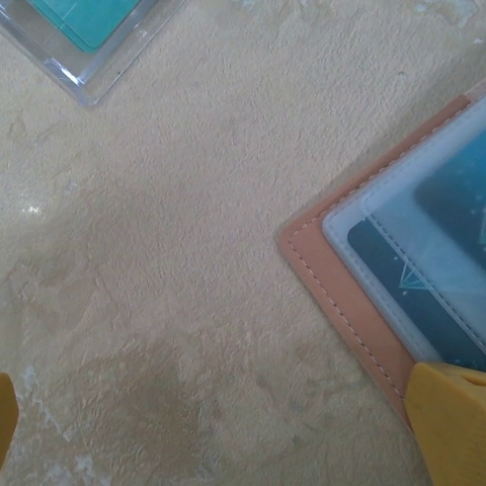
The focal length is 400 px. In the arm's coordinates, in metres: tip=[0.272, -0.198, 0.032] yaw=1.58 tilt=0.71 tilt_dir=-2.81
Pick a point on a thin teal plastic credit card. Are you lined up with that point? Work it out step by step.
Thin teal plastic credit card: pixel (87, 20)
Going straight down, the gripper lands at: (223, 375)
Offset right in the picture ~ -0.039 m
Offset up in the picture ~ 0.108 m
Picture right, in the arm's axes = (cos(yaw), sin(yaw)) = (cos(1.58), sin(1.58)) = (-0.009, 1.000)
Picture up, in the arm's axes = (-sin(yaw), cos(yaw)) = (-1.000, -0.009)
Move = offset right * picture right + offset up * picture up = -0.039 * (-0.009, 1.000) + 0.108 * (-1.000, -0.009) = (-0.108, -0.040) m
New position = tip + move = (0.272, -0.198) + (-0.108, -0.040) = (0.164, -0.238) m
Length of the move = sqrt((-0.108)**2 + (-0.040)**2) = 0.115 m
Lined up (within 0.02 m)? 0.115 >= 0.02, so no
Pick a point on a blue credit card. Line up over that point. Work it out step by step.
Blue credit card: pixel (449, 339)
Going straight down, the gripper lands at: (223, 375)
Offset right in the picture ~ 0.055 m
Offset up in the picture ~ 0.011 m
Picture right, in the arm's axes = (cos(yaw), sin(yaw)) = (cos(1.58), sin(1.58)) = (-0.009, 1.000)
Picture up, in the arm's axes = (-sin(yaw), cos(yaw)) = (-1.000, -0.009)
Move = offset right * picture right + offset up * picture up = 0.055 * (-0.009, 1.000) + 0.011 * (-1.000, -0.009) = (-0.011, 0.055) m
New position = tip + move = (0.272, -0.198) + (-0.011, 0.055) = (0.261, -0.143) m
Length of the move = sqrt((-0.011)**2 + 0.055**2) = 0.056 m
Lined up already (within 0.02 m)? 0.056 >= 0.02, so no
